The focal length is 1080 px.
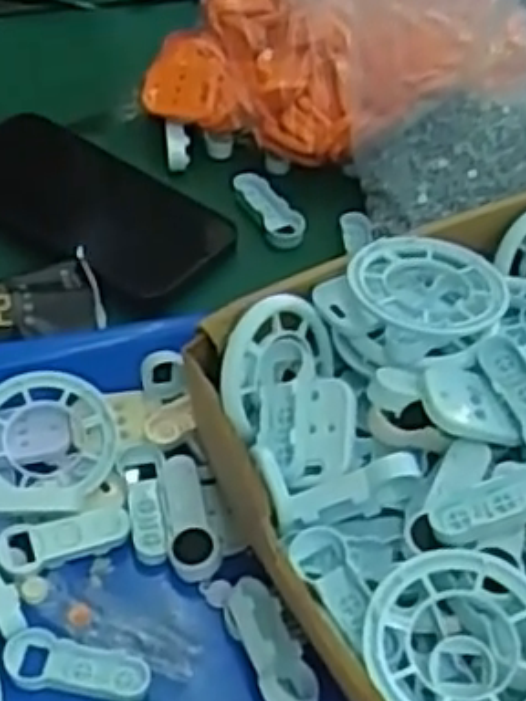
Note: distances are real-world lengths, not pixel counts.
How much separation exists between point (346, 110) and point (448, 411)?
0.213 m

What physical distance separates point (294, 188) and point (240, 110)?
49 millimetres

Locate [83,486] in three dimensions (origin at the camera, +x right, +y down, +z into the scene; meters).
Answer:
(-0.070, 0.053, 0.419)

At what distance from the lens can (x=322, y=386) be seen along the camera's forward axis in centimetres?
37.7

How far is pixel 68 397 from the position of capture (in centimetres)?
43.8

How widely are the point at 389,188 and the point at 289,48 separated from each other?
87 mm

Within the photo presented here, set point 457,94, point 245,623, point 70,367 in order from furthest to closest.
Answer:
point 457,94 → point 70,367 → point 245,623

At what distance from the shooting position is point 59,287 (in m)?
0.469

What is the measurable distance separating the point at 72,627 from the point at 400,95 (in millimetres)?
289

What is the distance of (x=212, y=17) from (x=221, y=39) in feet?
0.052

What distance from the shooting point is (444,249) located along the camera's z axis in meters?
0.401

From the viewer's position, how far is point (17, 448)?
0.429 metres

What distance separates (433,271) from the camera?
39.8cm

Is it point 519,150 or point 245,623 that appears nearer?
point 245,623

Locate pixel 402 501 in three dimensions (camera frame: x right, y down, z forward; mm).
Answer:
(47, 50, 362)

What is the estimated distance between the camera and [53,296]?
0.464 meters

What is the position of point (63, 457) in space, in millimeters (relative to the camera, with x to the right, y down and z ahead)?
(-80, 43, 430)

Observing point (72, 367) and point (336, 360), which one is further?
point (72, 367)

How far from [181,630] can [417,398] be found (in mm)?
122

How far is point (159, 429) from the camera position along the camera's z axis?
1.440 feet

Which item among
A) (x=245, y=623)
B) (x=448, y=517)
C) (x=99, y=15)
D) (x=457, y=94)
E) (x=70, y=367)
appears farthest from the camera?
(x=99, y=15)

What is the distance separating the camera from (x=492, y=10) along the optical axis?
0.526 m

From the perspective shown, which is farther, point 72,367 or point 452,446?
point 72,367
